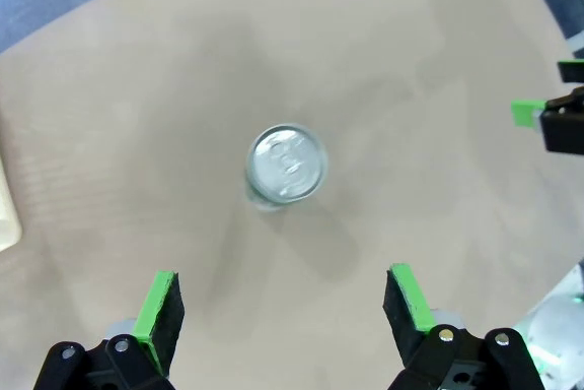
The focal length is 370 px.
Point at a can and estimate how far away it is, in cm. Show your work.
Location: (287, 156)
Edges: (246, 167), (326, 167)
Size in pixels = 326 − 246 = 80 px
Real size ≈ 5.4 cm
Distance from the camera = focal length × real size / size in pixels = 370 × 5.4 / 80 = 25.0 cm
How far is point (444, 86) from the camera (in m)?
0.41
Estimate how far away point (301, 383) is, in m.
0.35
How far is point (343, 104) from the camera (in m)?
0.39
